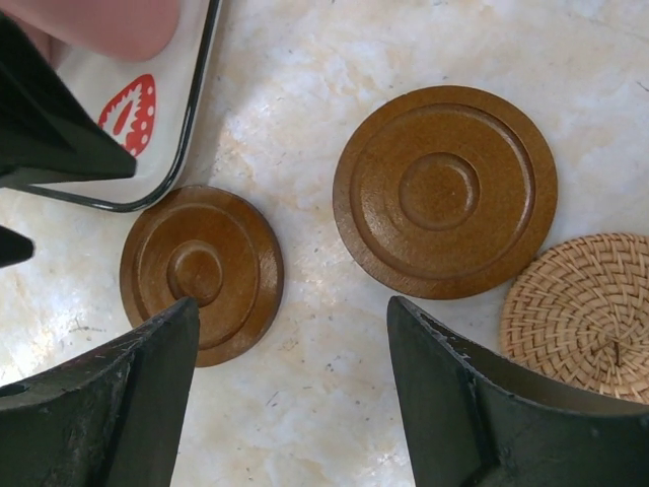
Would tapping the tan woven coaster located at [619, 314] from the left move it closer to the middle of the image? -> no
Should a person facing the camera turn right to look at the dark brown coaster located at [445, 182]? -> no
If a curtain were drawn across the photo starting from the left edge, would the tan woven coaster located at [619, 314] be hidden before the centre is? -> no
